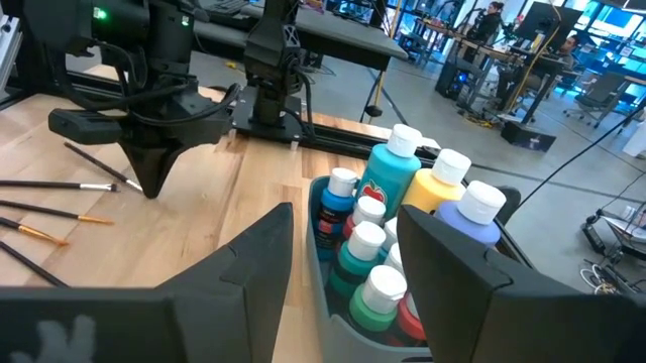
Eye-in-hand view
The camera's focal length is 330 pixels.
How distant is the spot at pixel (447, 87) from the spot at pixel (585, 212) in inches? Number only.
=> 107.2
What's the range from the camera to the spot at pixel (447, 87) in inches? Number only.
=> 192.4
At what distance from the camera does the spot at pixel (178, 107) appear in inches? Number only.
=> 12.4
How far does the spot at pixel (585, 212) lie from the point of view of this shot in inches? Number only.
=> 109.6
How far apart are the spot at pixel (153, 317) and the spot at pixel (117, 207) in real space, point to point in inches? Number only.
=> 15.0
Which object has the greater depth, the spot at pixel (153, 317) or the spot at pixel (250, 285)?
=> spot at pixel (250, 285)
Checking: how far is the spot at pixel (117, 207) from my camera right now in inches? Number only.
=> 14.0
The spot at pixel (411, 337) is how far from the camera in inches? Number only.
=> 9.3
